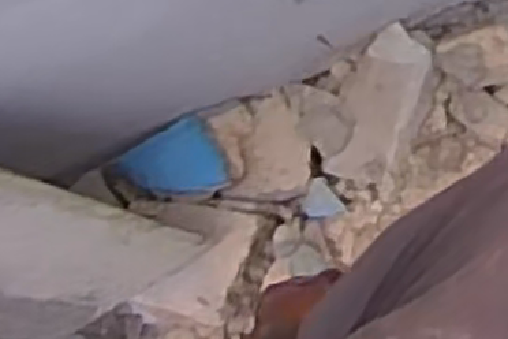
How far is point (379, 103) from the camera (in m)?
1.53
